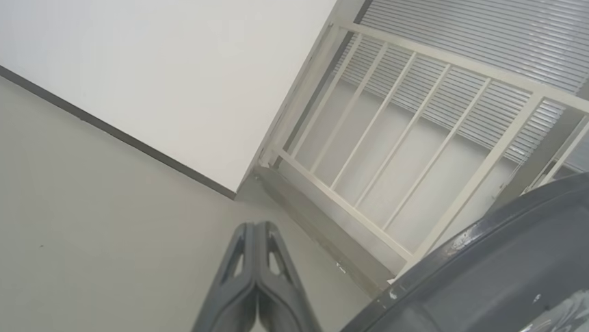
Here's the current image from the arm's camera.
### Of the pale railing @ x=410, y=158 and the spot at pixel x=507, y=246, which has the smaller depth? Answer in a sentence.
That would be the spot at pixel x=507, y=246.

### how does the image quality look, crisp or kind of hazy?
soft and a bit hazy

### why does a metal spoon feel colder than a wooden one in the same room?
metal conducts heat away from your hand faster than wood does.

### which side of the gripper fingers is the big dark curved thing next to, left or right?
right

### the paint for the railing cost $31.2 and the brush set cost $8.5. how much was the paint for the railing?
the paint for the railing cost $31.2.

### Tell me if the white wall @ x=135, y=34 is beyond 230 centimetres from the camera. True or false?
false

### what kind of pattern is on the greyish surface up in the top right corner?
it has lots of thin parallel lines running across it.

